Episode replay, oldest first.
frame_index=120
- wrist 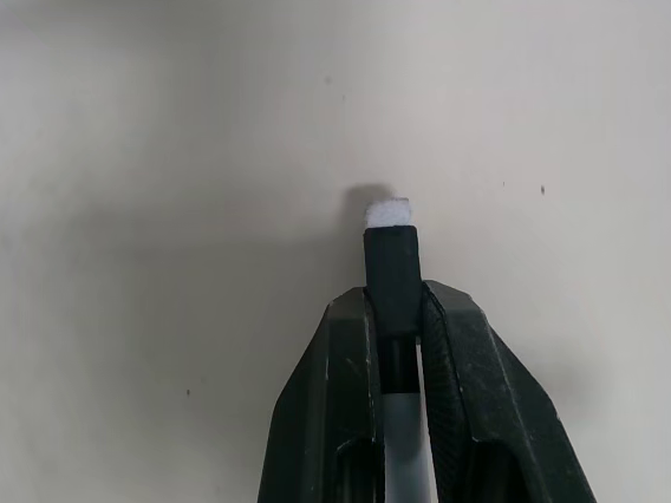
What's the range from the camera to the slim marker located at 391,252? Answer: Approx. 3.7 in
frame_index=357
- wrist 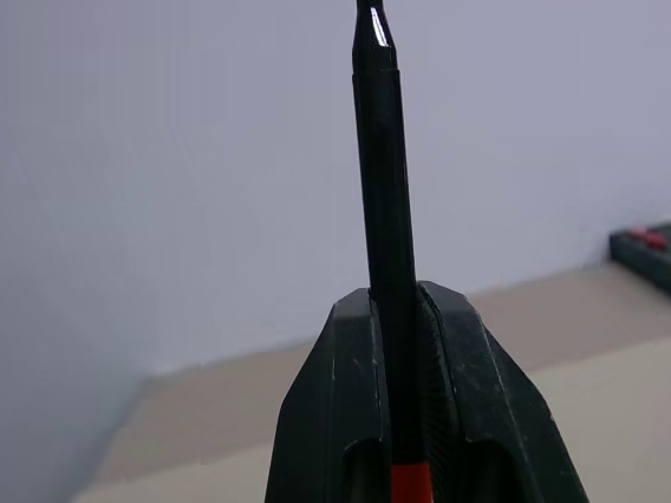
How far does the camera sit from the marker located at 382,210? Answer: Approx. 3.5 in
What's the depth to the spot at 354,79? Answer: Approx. 3.5 in
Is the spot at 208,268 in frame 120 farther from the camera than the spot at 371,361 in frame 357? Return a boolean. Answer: True
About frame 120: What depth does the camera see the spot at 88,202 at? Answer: Approx. 4.3 in
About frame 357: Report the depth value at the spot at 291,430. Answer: Approx. 2.4 in
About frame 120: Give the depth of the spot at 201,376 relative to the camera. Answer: Approx. 3.9 in
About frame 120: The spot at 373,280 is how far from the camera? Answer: Approx. 3.7 in
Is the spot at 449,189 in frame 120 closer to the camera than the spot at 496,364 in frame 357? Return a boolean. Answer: False
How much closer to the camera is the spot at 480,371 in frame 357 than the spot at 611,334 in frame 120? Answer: 1.4 in
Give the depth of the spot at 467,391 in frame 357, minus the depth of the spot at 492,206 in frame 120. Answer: -1.6 in
